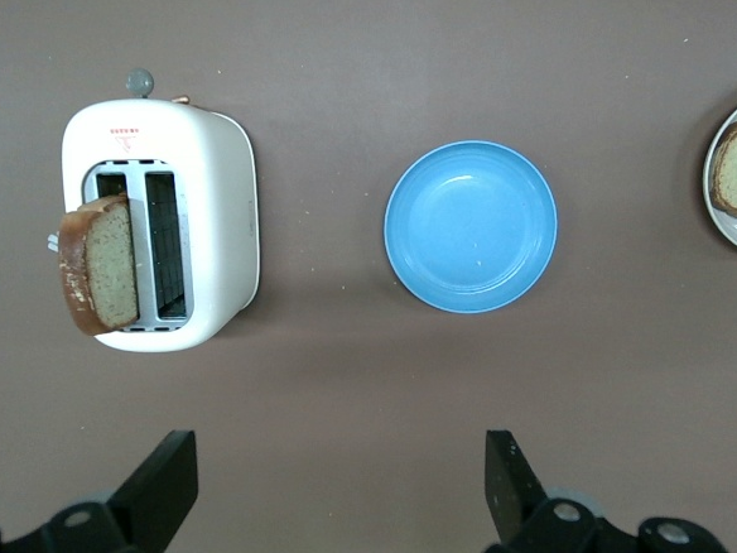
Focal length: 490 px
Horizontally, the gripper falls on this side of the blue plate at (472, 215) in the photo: left
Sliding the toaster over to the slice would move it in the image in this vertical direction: down.
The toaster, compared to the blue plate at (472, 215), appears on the left side in the image.
